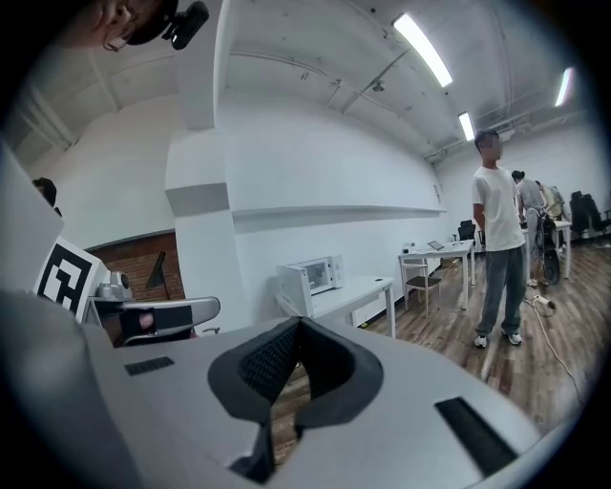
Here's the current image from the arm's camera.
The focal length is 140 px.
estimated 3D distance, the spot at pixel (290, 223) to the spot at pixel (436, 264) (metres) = 3.61
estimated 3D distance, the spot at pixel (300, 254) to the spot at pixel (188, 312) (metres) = 1.23
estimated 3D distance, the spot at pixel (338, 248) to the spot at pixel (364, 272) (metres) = 0.48
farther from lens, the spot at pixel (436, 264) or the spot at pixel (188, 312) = spot at pixel (436, 264)
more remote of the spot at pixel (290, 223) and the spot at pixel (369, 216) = spot at pixel (369, 216)
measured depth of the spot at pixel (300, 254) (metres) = 1.35
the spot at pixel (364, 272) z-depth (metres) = 1.66
